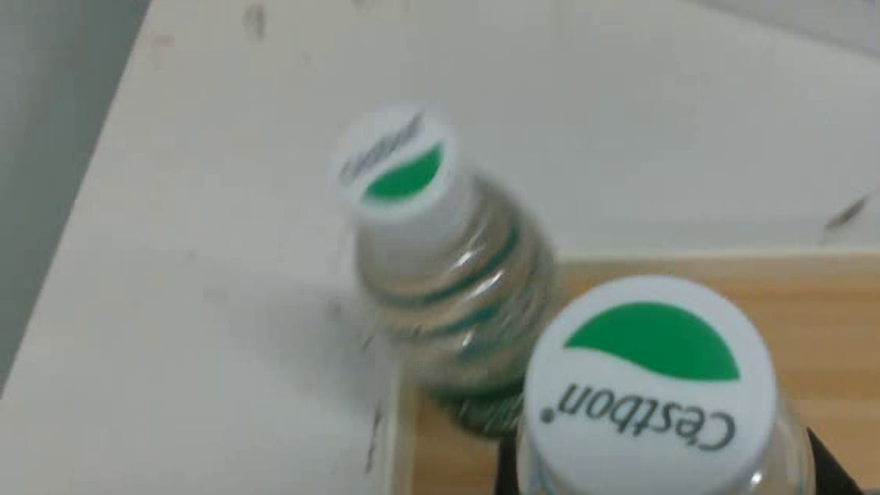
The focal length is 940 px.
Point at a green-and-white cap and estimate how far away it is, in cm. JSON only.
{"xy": [404, 180], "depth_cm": 20.4}
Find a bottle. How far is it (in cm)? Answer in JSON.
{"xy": [454, 264], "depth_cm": 23.3}
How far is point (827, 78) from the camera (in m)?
0.41
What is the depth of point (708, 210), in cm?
40.1
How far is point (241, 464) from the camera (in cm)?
40.3
